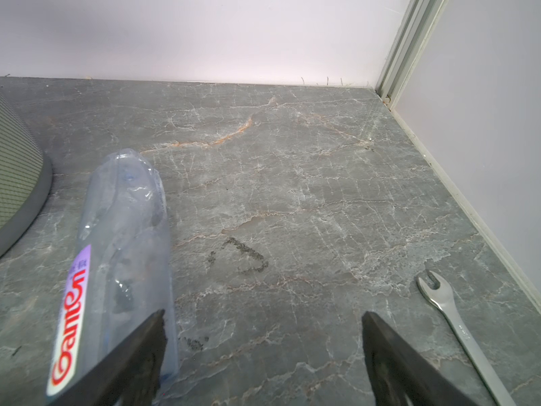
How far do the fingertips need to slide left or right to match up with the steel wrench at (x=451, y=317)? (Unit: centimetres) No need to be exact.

right: 13

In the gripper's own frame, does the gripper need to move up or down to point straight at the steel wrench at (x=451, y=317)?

down

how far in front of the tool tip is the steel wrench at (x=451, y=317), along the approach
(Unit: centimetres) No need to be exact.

5

